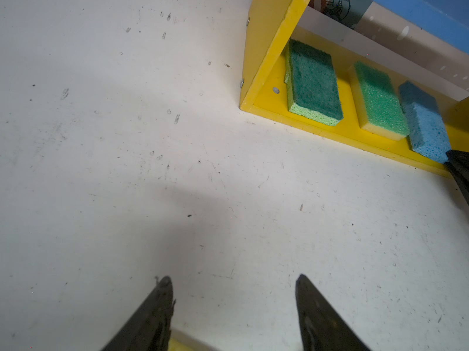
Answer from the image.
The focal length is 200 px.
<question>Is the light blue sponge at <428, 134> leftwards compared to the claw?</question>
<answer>Nope.</answer>
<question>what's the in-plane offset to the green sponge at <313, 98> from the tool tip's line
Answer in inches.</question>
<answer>Right 3.9 inches, then up 2.1 inches.</answer>
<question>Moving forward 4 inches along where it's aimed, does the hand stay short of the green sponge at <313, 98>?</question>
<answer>Yep.</answer>
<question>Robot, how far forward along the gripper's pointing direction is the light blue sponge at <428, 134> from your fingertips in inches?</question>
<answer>9.1 inches.</answer>
